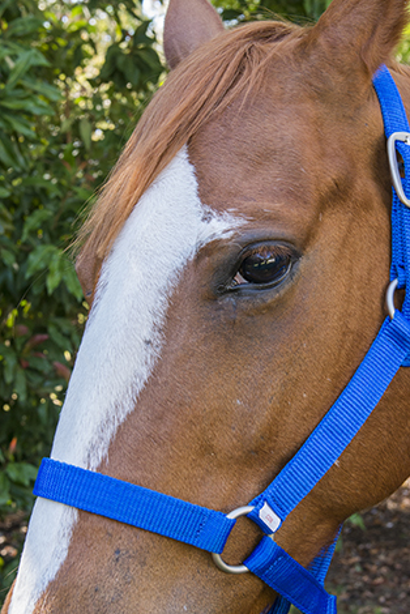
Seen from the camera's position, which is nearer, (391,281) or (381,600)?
(391,281)

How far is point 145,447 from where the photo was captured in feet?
3.77

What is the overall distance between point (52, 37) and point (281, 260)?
2668 mm

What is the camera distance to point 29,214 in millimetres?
2979

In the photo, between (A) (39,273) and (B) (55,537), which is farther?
(A) (39,273)

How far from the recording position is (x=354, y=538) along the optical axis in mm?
5493

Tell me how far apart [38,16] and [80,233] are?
6.74ft

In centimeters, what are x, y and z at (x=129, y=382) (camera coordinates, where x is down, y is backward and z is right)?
(12, -116, -11)

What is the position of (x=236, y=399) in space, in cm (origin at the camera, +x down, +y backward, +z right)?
(14, -118, 5)

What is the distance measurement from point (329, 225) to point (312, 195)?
62 millimetres

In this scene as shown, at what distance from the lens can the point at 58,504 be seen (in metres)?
1.14

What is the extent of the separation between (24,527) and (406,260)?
3.45m

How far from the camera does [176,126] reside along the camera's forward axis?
1.29m

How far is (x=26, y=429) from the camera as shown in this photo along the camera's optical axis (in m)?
3.04

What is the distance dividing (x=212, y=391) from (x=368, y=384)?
28 cm

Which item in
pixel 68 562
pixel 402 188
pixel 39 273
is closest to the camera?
pixel 68 562

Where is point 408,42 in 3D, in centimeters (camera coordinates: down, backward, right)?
(-180, -504, 138)

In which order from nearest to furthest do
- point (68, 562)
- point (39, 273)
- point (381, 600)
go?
point (68, 562) < point (39, 273) < point (381, 600)

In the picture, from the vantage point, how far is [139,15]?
134 inches

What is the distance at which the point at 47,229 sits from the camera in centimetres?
298

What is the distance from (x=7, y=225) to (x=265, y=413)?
1931mm

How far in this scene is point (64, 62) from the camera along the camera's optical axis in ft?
11.2

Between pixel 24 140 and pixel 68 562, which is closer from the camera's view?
pixel 68 562
